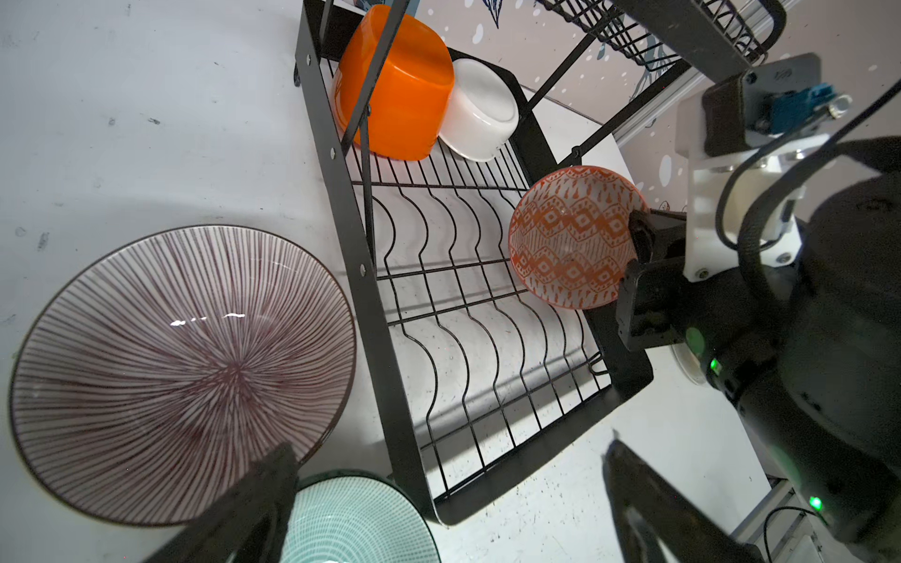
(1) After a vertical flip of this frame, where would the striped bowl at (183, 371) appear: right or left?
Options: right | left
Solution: left
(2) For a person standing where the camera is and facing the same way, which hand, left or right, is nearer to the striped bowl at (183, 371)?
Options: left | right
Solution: left
